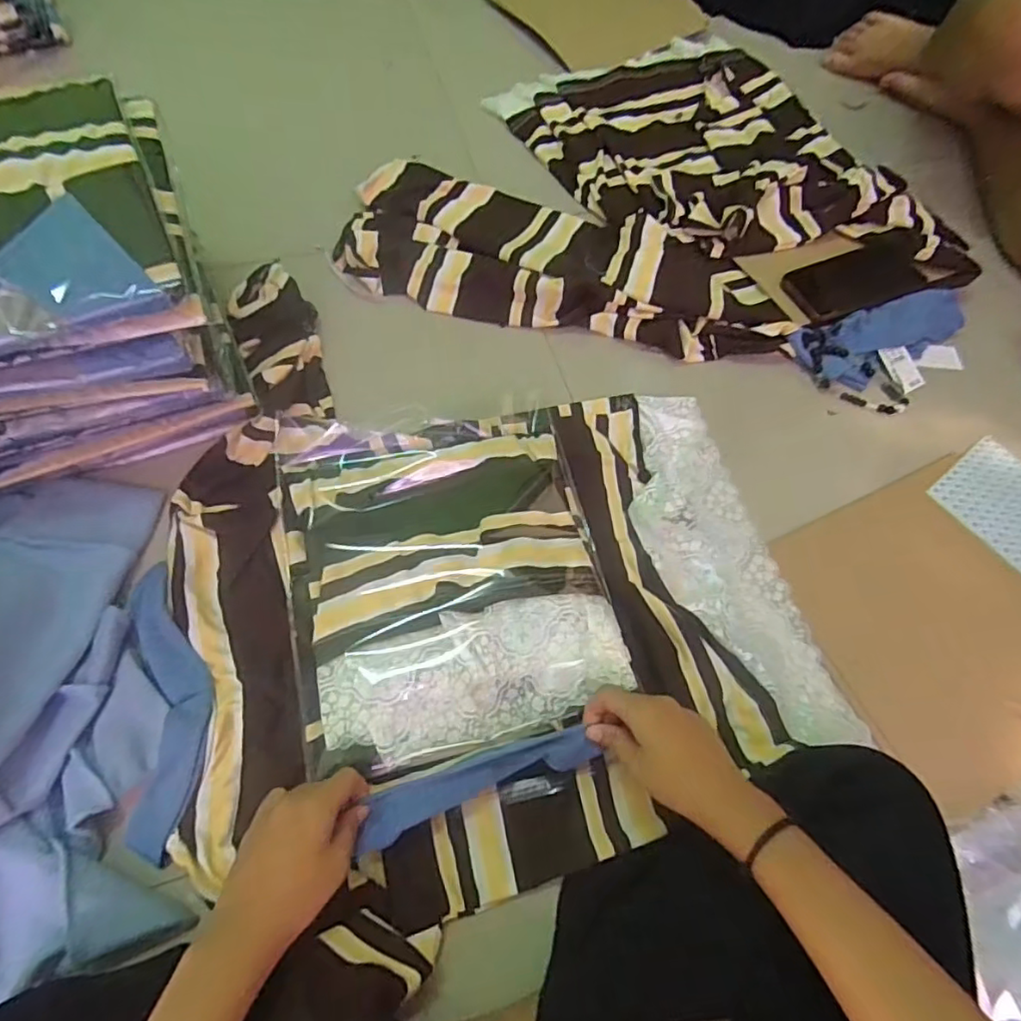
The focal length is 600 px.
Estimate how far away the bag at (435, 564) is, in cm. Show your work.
Endpoints: (435, 423), (435, 764)
True size ~ 29.3 cm
Size in the image = 764 - 423 = 341 px
Distance from the camera = focal length * true size / size in the image = 600 * 29.3 / 341 = 51.6 cm
